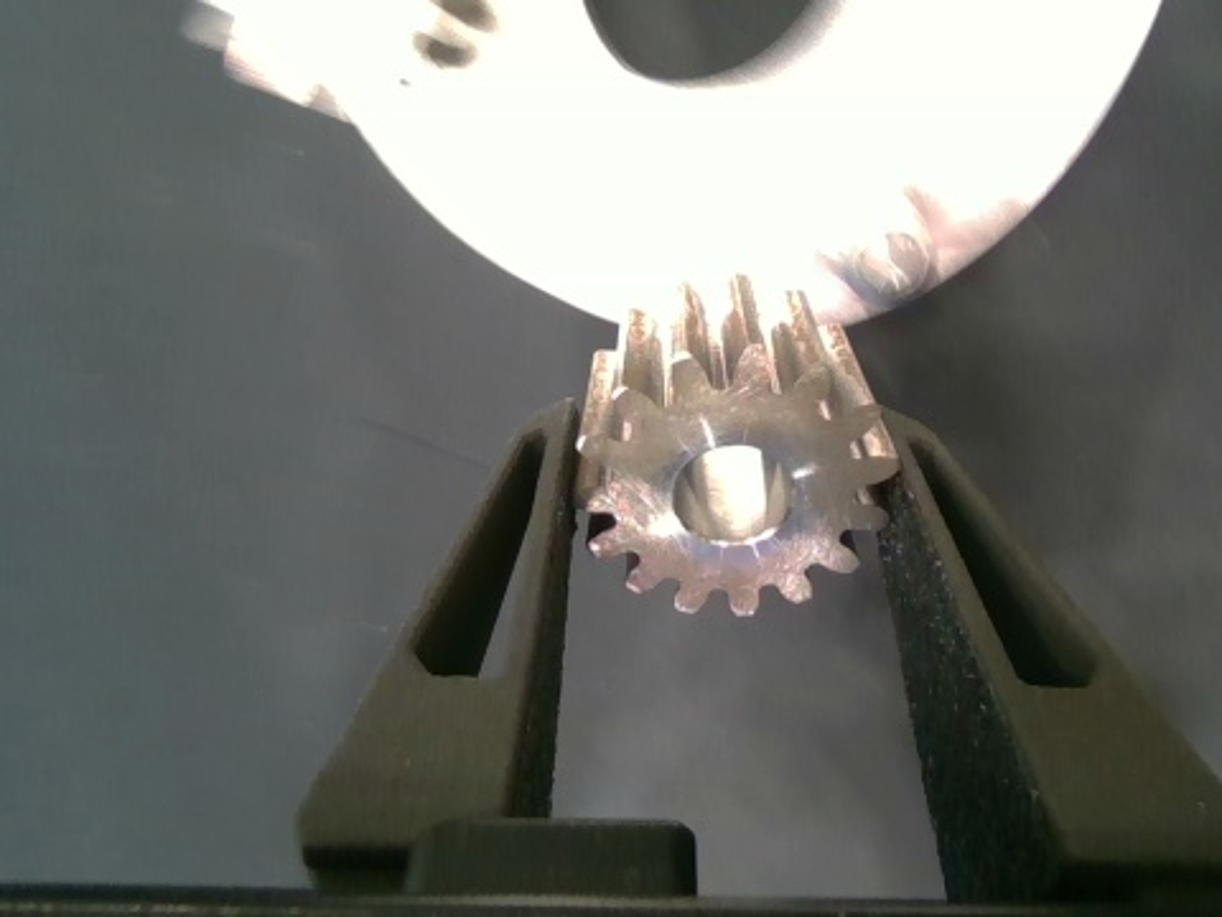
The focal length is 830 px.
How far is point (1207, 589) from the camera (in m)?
0.18
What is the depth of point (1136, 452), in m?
0.17
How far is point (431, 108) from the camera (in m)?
0.15
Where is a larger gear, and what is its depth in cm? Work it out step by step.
Pixel: (734, 444)
Endpoints: (582, 481), (879, 418)
Span in the image = √((879 − 582)² + (481 − 418)²) = 304 px
True span ≈ 3.8 cm
Depth = focal length × true span / span in the image = 830 × 3.8 / 304 = 10.4 cm
